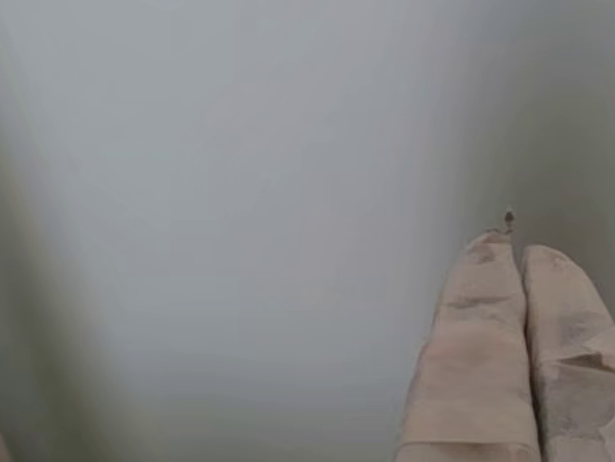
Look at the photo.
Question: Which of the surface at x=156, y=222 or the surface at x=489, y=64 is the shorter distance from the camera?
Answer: The surface at x=489, y=64, it seems.

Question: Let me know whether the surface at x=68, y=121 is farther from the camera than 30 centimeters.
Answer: Yes

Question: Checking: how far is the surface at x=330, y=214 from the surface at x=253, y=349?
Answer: Approximately 12.1 centimeters.

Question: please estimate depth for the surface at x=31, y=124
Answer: Estimated at 51.1 centimeters.

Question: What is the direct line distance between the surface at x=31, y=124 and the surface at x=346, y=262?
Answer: Roughly 18.8 centimeters in a straight line.

